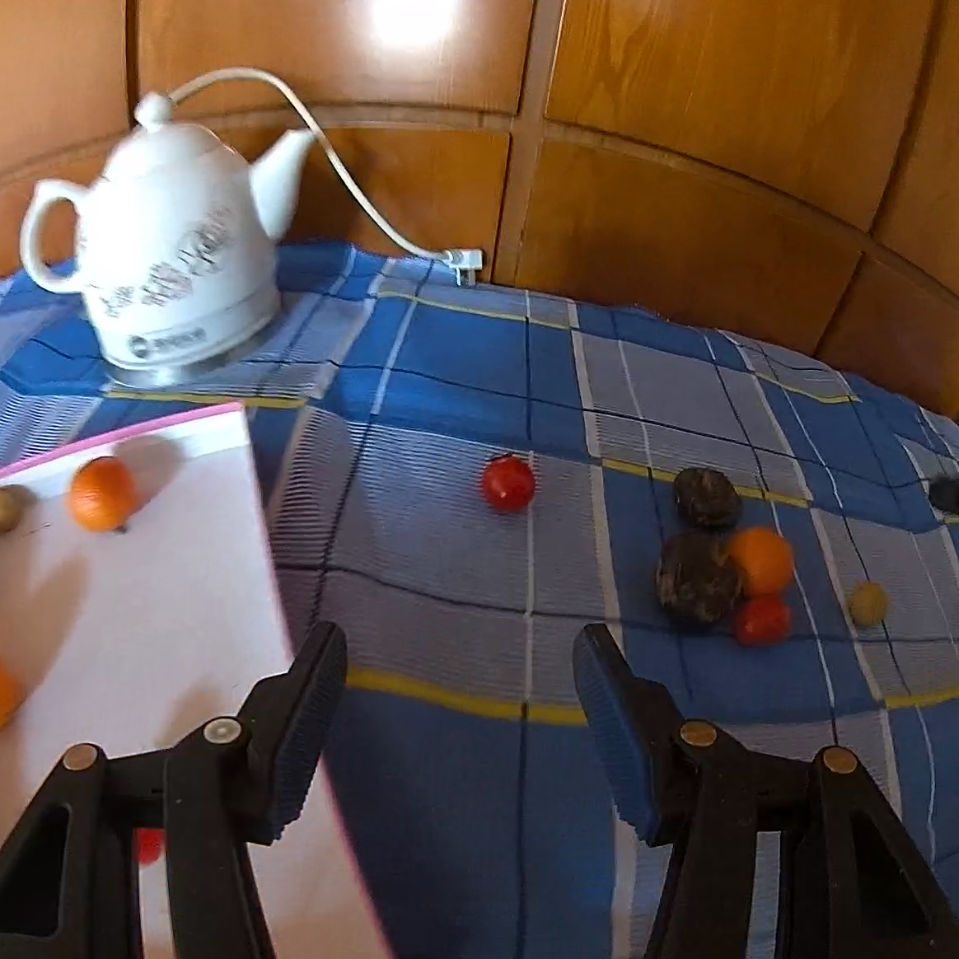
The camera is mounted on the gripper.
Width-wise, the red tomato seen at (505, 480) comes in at 0.027 m.
